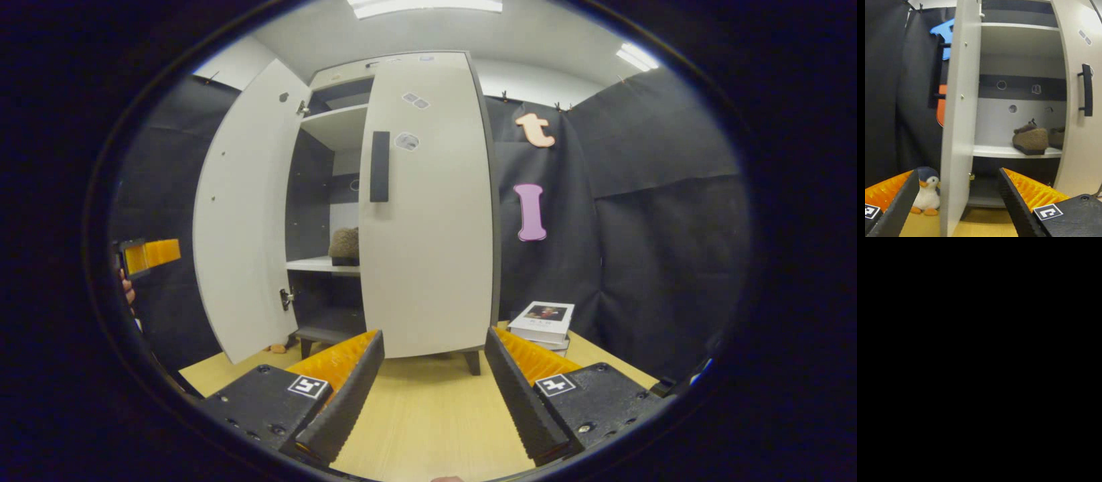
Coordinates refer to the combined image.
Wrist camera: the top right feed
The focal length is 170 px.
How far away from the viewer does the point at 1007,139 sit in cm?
75.8

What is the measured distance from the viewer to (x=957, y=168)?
0.284 m

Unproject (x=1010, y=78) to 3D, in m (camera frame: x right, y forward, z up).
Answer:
(0.125, 0.729, 0.205)

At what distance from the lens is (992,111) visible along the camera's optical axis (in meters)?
0.751

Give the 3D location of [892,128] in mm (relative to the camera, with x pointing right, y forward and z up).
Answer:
(-581, 939, -88)

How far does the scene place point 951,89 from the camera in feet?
0.761

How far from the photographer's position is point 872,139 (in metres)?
0.760

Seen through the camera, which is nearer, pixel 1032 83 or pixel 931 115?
pixel 1032 83

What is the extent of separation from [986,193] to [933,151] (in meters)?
0.585

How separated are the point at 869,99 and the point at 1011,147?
2.532 ft

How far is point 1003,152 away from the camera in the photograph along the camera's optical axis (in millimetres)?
487

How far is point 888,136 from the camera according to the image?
35.76 inches

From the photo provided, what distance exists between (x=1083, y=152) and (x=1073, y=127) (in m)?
0.090

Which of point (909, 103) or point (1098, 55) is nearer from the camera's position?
point (1098, 55)

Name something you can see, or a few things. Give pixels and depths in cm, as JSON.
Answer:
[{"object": "tall white wooden shoe cabinet", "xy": [1020, 10], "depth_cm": 58.2}, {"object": "little toy penguin", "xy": [928, 193], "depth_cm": 62.4}]

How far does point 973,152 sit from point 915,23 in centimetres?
126.3

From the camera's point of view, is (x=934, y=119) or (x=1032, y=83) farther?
(x=934, y=119)

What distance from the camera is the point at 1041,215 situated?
0.238 ft
